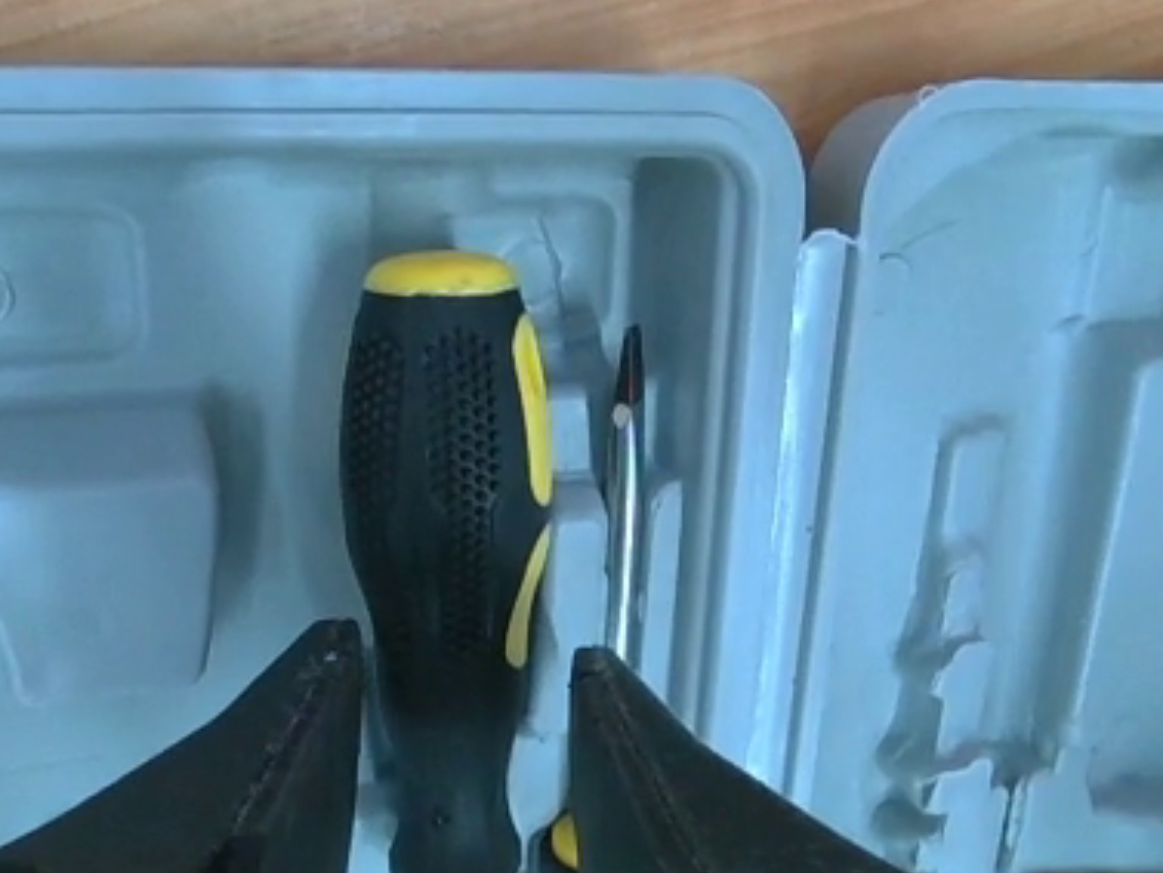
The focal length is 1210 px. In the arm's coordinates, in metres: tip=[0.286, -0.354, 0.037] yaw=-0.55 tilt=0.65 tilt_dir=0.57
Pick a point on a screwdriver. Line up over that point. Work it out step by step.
Screwdriver: pixel (442, 439)
Spot straight below the gripper: (460, 660)
Gap right in the picture ≈ -0.005 m
Gap up in the picture ≈ 0.030 m
Picture right, in the arm's axes = (cos(yaw), sin(yaw)) = (cos(-0.55), sin(-0.55)) = (0.853, -0.523)
Picture up, in the arm's axes = (-sin(yaw), cos(yaw)) = (0.523, 0.853)
Move = gap right × picture right + gap up × picture up = -0.005 × (0.853, -0.523) + 0.030 × (0.523, 0.853) = (0.011, 0.028) m
New position = tip + move = (0.286, -0.354) + (0.011, 0.028) = (0.297, -0.326) m
Length of the move = √(0.011² + 0.028²) = 0.030 m
Lined up to begin with (within 0.02 m)? 0.030 ≥ 0.02, so no
